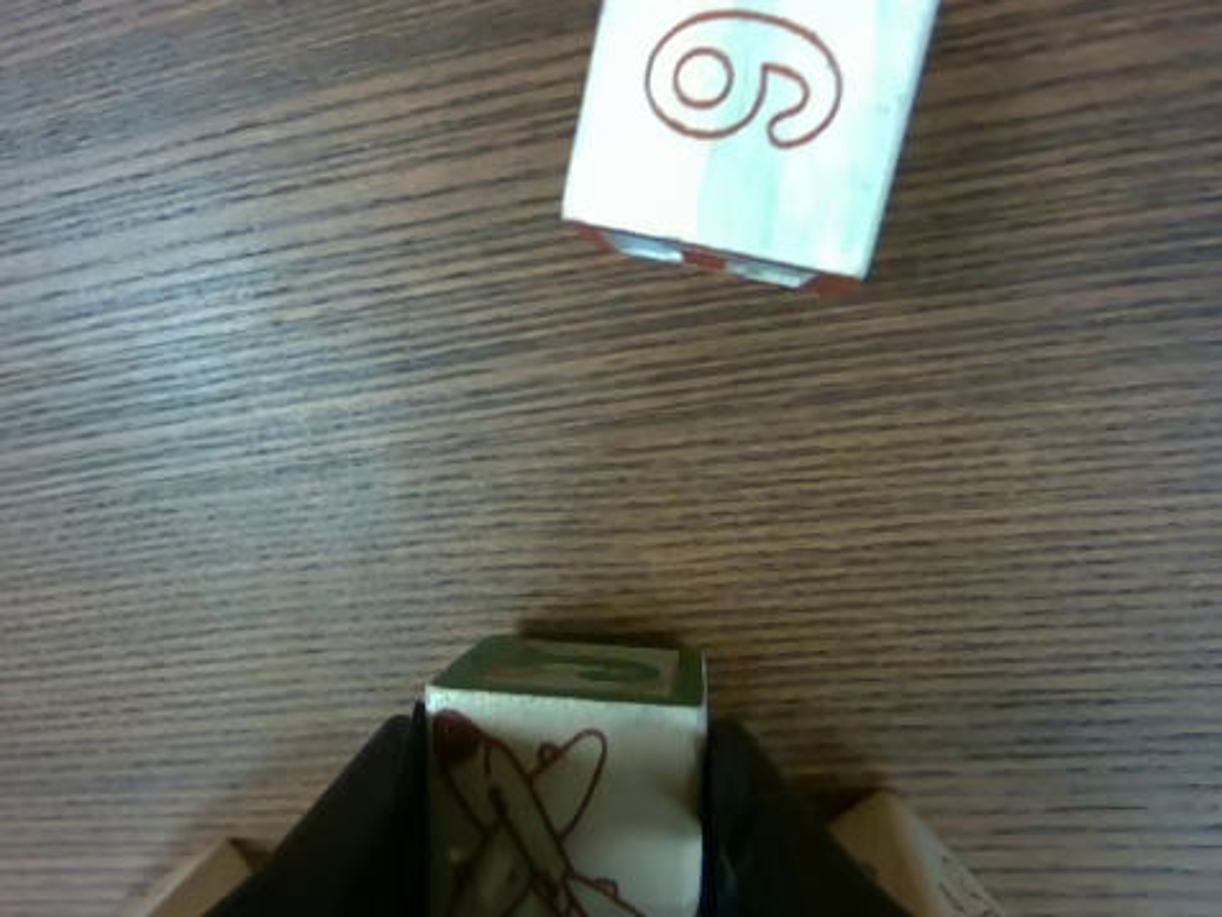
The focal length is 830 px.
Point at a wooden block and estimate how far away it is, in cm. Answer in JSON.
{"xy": [564, 721], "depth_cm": 8.6}
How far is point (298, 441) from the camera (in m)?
0.122
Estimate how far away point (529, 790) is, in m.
0.087
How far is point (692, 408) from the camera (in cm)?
11.0
